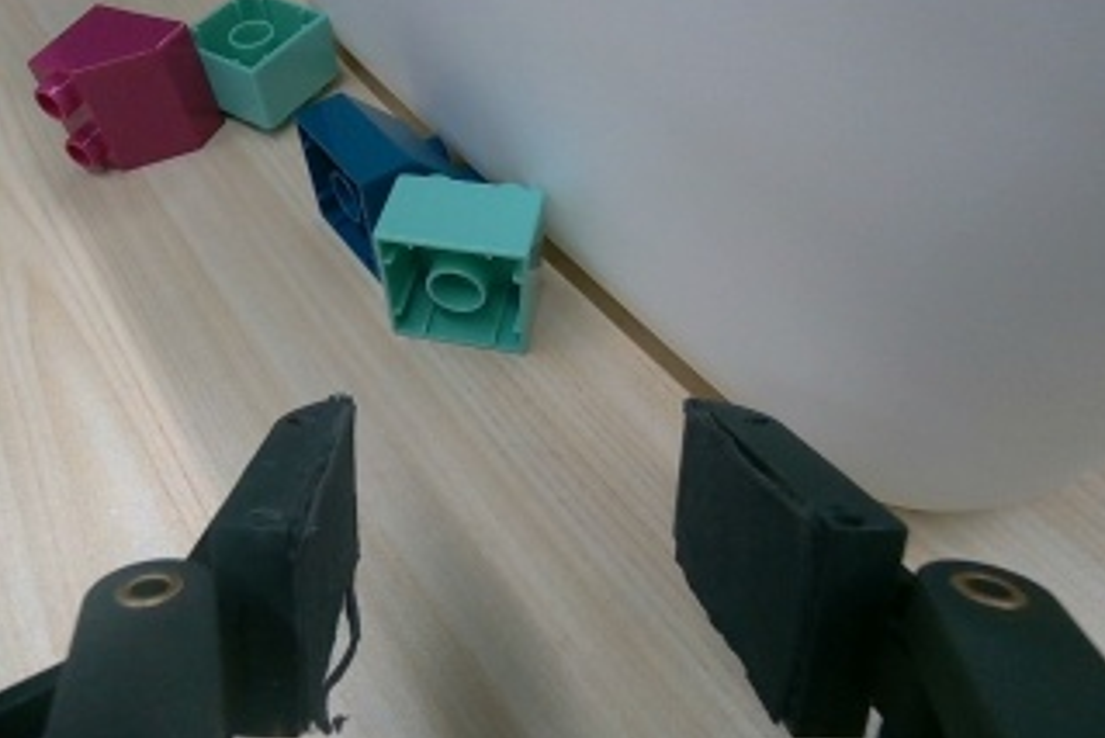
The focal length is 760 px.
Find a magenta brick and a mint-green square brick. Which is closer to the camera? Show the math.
Magenta brick: at (126, 91), depth ≈ 19.8 cm
Mint-green square brick: at (455, 237), depth ≈ 14.8 cm
Compare the depths: 14.8 < 19.8
Answer: mint-green square brick
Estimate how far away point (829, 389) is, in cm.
12.5
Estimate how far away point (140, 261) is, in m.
0.20
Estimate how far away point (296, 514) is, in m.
0.07
